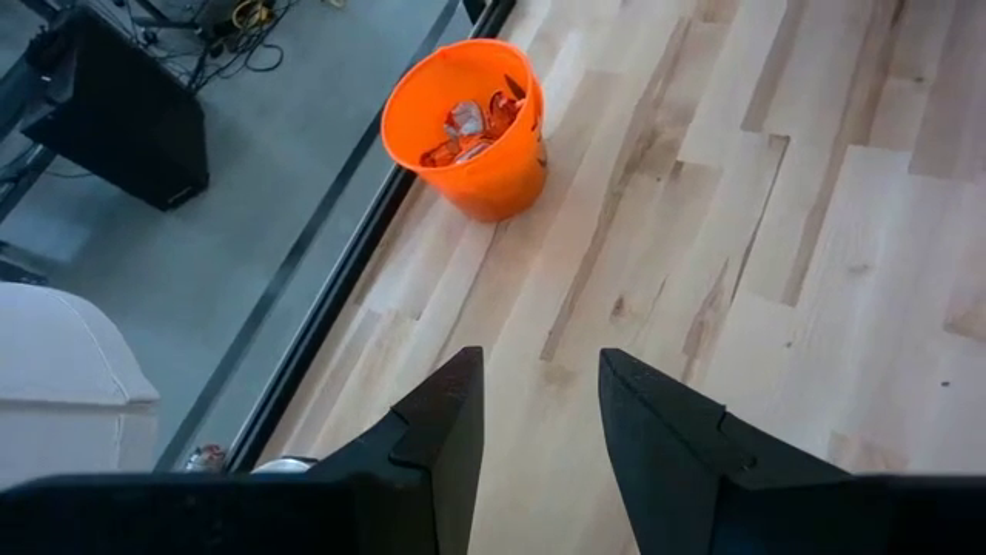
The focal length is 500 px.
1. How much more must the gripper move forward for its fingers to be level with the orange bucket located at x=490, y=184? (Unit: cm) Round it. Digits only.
35
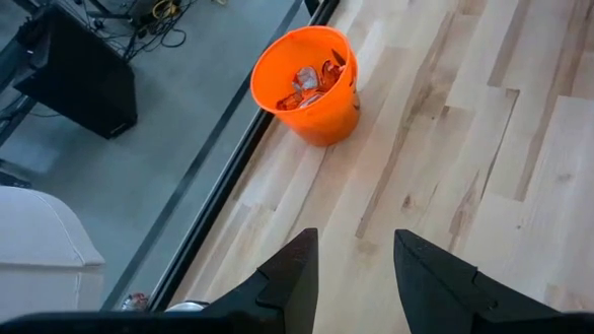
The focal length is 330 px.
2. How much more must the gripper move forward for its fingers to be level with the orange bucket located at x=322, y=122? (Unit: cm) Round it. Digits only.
35
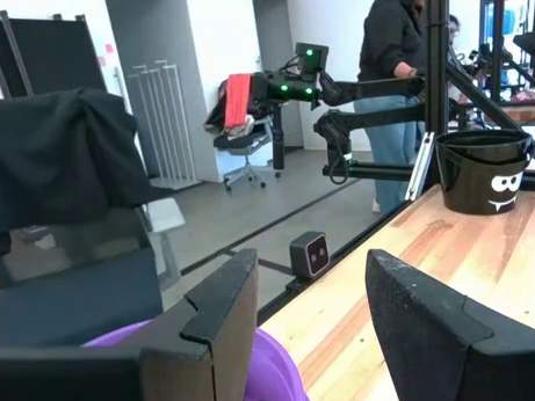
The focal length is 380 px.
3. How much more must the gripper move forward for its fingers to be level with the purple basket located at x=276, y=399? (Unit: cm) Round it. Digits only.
6
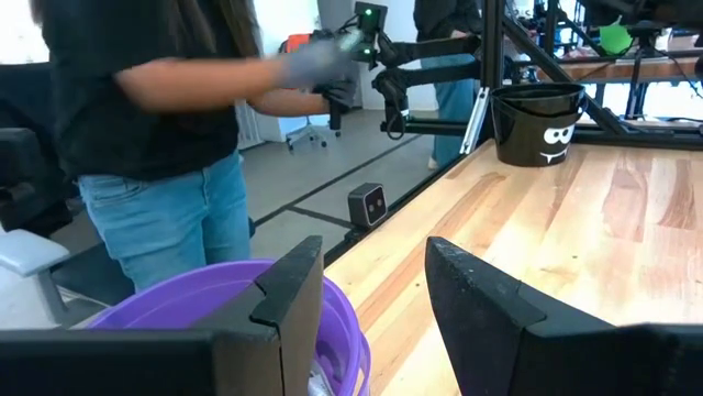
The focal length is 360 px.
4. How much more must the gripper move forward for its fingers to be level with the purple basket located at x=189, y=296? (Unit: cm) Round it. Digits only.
9
